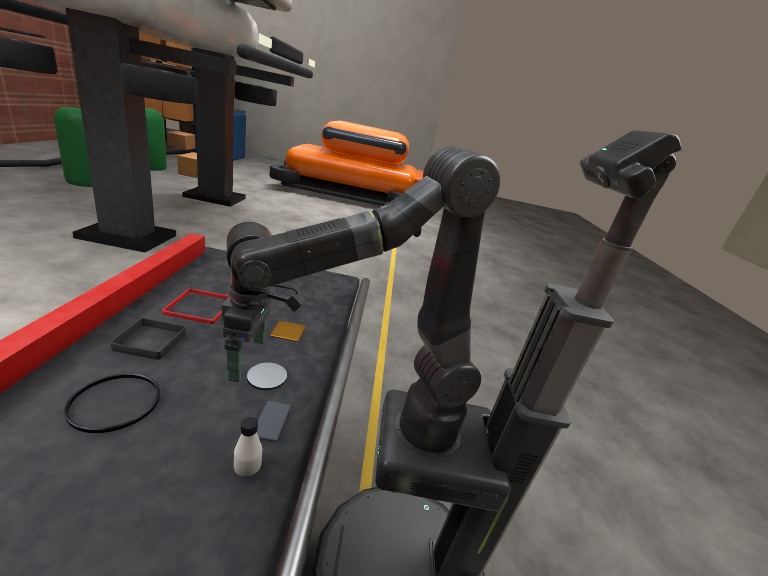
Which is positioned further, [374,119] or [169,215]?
[374,119]

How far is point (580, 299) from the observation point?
74.0 centimetres

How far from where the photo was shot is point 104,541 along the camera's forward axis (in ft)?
1.93

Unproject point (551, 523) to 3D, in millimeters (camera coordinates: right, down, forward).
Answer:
(754, 1059, 1680)

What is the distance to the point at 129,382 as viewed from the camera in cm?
88.0

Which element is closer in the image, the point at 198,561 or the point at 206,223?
the point at 198,561

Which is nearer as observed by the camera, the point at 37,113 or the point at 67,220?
the point at 67,220

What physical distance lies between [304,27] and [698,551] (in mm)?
8840

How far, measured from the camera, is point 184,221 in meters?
4.03

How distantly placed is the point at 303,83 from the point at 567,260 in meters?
6.14

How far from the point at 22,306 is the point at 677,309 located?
243.65 inches

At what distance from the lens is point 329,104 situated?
777.0cm

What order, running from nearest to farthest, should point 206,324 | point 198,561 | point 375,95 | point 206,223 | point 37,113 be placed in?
point 198,561 < point 206,324 < point 206,223 < point 37,113 < point 375,95

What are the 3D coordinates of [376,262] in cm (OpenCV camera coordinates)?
(-8.1, -27.5, 402.9)

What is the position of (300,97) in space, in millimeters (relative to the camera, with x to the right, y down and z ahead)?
(-1733, -3954, 7750)

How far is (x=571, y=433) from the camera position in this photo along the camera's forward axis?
2227mm

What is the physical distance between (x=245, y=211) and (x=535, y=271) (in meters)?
3.76

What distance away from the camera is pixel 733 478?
2.15 m

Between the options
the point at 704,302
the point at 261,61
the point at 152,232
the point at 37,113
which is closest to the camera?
the point at 261,61

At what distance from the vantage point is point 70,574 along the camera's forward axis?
1.788 ft

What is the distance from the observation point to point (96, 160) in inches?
119.45

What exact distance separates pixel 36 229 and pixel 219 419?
365.5 cm

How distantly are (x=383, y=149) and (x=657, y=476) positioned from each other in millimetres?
5092
